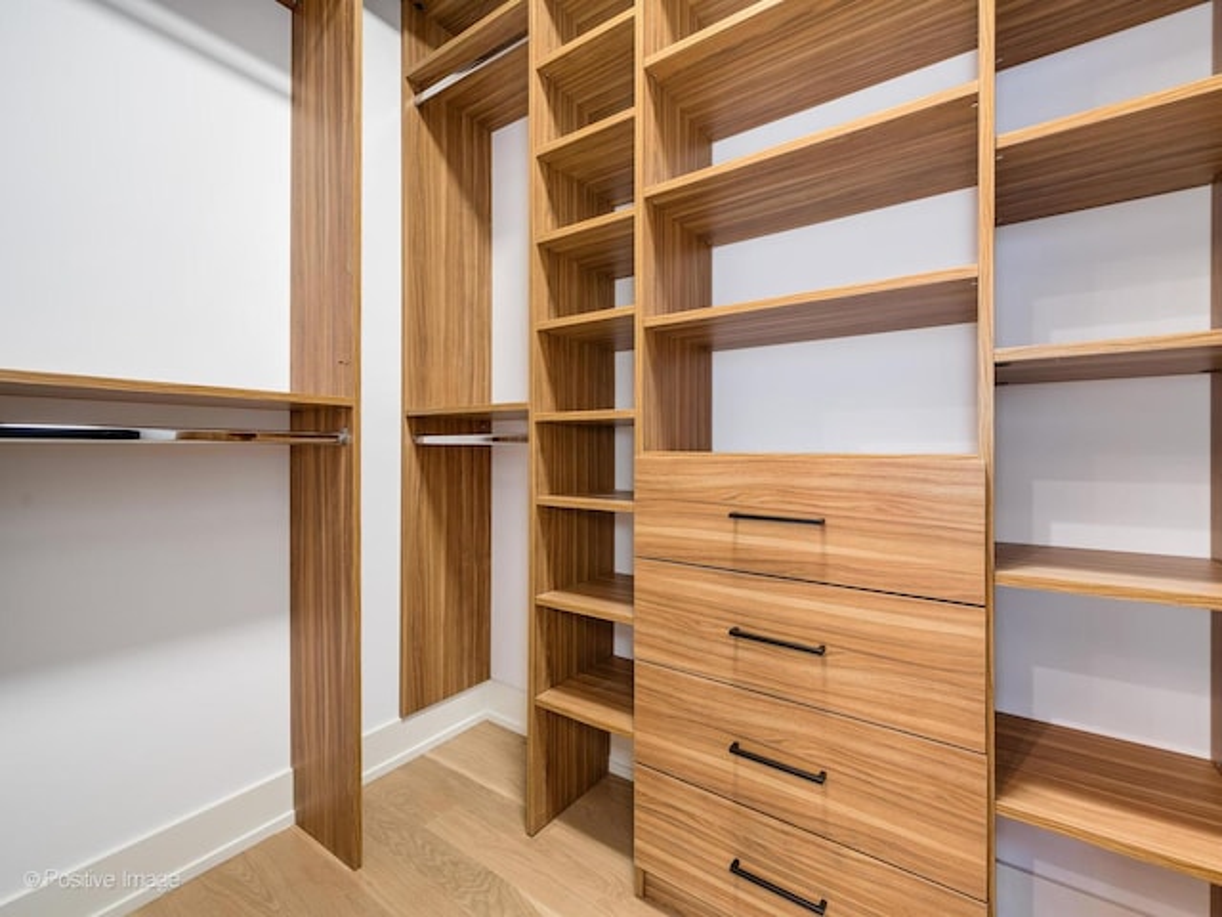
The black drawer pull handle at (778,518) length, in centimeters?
16.2 centimeters.

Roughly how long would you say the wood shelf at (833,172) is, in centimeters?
58.2 centimeters.

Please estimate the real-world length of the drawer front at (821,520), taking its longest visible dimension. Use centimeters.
55.3 centimeters.

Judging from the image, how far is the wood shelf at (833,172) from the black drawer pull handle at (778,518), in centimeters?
63.9 centimeters.

